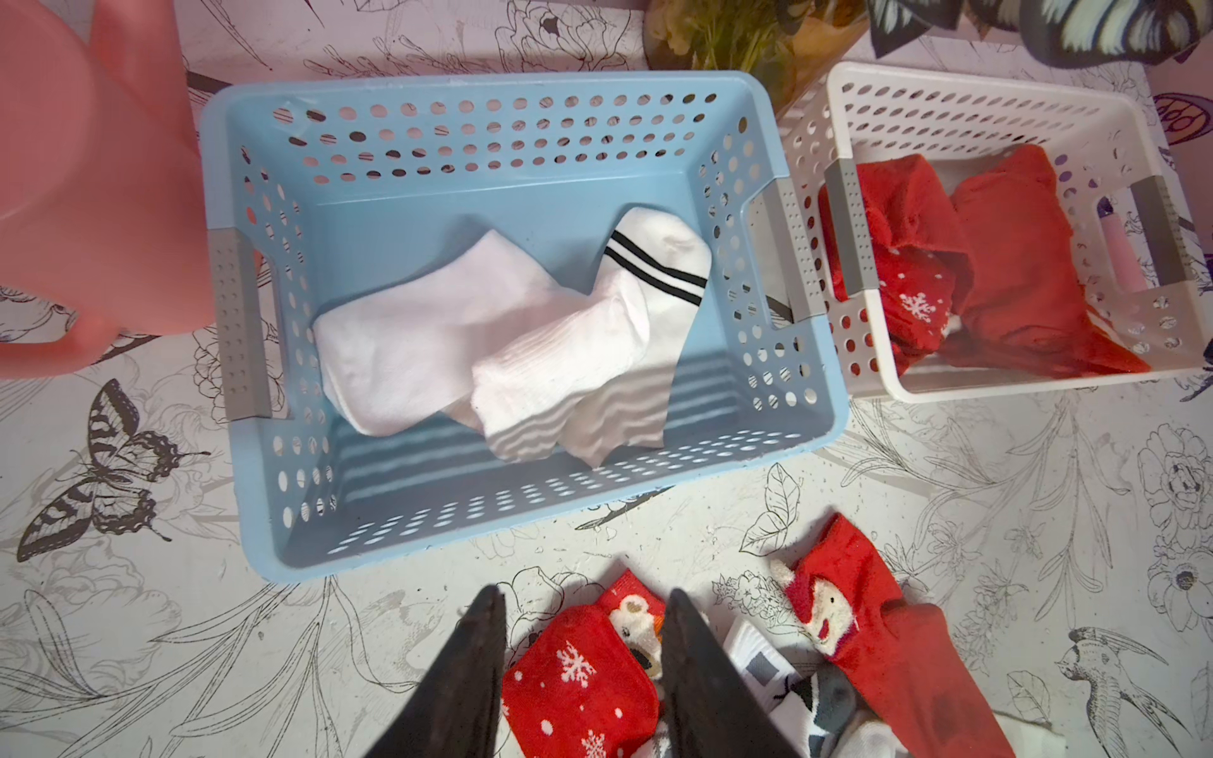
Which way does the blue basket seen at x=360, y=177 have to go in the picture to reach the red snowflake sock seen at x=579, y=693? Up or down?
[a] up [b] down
[b]
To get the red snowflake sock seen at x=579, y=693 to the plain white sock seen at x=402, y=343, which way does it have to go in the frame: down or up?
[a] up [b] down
[a]
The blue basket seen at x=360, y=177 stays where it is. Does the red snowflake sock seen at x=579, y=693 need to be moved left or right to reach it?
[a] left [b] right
[a]
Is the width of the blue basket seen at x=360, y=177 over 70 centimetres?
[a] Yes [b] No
[b]
